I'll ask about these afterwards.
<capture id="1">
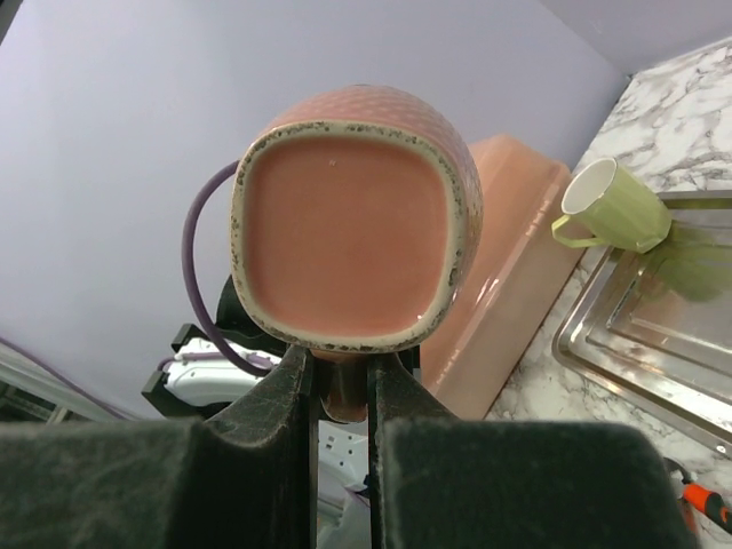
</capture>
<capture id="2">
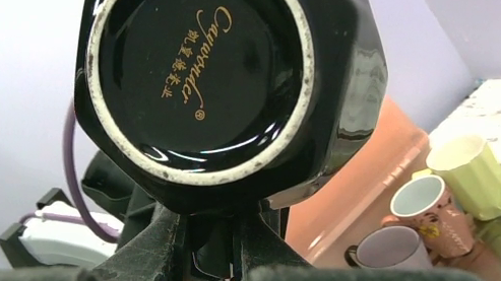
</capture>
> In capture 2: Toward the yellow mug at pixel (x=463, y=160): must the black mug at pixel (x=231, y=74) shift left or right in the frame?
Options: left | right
right
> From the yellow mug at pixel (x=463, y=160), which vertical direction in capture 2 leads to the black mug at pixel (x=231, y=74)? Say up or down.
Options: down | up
up
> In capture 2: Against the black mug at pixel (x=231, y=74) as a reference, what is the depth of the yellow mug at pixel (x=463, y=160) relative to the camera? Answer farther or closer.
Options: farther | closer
farther
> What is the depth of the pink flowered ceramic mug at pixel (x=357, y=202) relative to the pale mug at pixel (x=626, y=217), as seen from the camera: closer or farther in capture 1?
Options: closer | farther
closer
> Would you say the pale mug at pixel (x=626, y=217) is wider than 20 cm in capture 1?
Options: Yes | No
No
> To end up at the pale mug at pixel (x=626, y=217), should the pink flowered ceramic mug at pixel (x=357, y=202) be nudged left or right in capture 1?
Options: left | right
right
